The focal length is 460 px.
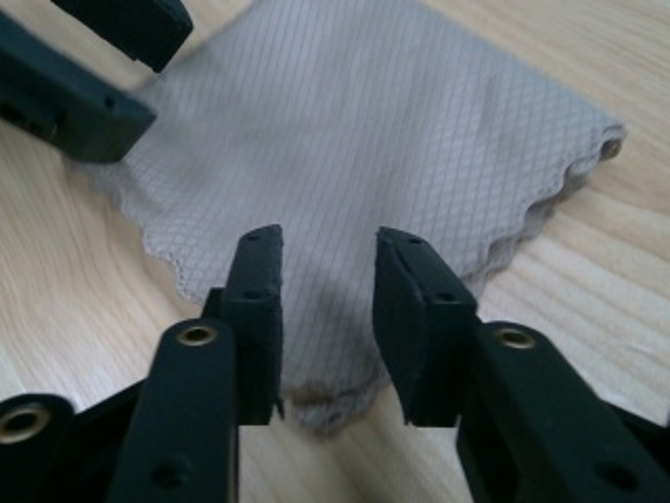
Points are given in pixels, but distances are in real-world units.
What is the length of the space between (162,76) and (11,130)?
5.7cm

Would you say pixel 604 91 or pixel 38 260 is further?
pixel 604 91

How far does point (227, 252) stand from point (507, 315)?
7.4 cm

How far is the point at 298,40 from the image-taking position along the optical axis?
0.160m

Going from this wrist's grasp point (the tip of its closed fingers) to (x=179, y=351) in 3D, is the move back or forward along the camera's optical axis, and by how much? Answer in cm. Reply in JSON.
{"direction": "back", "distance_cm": 5.0}

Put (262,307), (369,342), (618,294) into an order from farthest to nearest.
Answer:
(618,294), (369,342), (262,307)

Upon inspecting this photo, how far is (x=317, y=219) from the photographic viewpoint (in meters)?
0.126

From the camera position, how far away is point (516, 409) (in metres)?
0.057

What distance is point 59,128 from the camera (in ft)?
0.346

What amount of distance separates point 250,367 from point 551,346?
0.146 ft

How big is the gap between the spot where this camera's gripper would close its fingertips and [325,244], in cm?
0.9

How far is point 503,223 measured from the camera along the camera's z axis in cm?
12.7

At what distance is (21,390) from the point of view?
0.358ft

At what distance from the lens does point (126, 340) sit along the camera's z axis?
0.116m

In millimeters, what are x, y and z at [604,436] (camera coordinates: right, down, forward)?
(29, 20, 53)

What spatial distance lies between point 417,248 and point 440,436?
47 mm

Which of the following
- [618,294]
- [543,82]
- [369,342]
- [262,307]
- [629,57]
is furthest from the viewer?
[629,57]

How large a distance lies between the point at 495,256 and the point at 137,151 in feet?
0.369

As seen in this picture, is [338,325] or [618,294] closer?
[338,325]

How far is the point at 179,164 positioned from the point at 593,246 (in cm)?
12.4

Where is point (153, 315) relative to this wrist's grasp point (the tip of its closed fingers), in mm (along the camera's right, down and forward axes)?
(-47, 11, 7)

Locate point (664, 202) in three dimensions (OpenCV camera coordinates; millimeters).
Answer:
(94, -14, 139)

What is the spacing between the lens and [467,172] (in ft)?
0.436

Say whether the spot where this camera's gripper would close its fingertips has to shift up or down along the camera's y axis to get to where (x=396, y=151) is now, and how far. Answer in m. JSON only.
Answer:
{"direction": "up", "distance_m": 0.037}

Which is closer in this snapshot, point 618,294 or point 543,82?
point 618,294

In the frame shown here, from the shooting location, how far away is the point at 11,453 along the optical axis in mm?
49

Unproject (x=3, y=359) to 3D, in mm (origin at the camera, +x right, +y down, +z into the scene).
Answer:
(-89, 29, 113)
